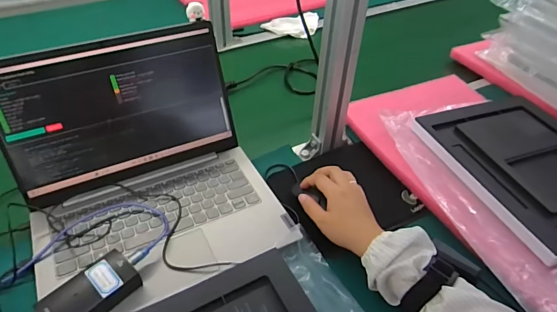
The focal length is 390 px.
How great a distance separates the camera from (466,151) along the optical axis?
630 millimetres

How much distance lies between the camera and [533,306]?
43.5 cm

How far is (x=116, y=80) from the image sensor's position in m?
0.56

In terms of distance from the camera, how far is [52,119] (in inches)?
20.78

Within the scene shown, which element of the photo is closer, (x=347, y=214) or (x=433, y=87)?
(x=347, y=214)

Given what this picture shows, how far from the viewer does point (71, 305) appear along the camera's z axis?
0.41 m

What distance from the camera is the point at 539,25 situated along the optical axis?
2.478ft

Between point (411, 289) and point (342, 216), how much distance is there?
120mm

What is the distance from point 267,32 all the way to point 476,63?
1.680 ft

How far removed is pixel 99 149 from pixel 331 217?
34.9 centimetres

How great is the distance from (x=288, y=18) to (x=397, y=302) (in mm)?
846

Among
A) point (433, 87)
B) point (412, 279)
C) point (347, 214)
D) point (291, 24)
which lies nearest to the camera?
point (412, 279)

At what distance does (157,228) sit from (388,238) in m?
0.31

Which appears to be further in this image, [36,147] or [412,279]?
[36,147]

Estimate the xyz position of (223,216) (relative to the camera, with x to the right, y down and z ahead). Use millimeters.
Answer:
(-78, 87, 553)

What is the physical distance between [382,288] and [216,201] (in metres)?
0.26

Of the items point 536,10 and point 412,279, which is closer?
point 412,279

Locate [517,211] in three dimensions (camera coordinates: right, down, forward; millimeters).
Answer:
(322, 75, 523)

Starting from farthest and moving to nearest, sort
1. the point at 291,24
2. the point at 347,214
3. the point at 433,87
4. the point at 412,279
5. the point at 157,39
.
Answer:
the point at 291,24
the point at 433,87
the point at 157,39
the point at 347,214
the point at 412,279

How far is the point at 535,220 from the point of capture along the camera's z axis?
0.52 metres

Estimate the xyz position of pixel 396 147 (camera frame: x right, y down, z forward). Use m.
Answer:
(0.194, -0.015, 0.643)

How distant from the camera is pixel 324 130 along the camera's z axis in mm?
636

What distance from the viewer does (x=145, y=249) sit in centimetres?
48.0
